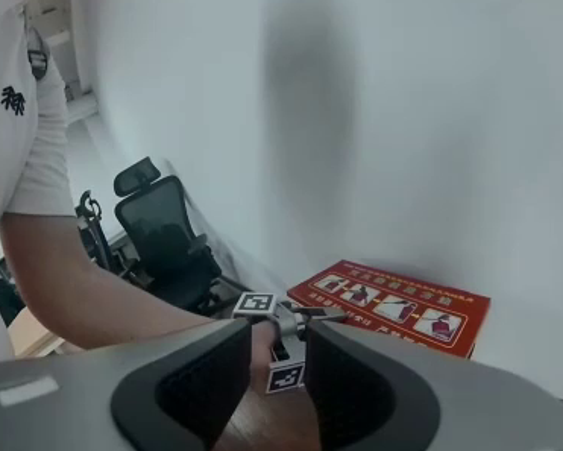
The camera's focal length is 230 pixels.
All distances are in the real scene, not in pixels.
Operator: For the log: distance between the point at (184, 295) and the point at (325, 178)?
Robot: ~1456 mm
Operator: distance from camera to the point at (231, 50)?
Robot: ~515 mm
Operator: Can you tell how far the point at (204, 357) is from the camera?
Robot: ~74 mm
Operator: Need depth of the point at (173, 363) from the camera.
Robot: ~65 mm
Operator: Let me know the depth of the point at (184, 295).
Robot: ~1575 mm
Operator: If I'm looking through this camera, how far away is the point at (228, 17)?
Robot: ~461 mm
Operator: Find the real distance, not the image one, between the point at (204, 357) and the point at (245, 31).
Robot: ~654 mm
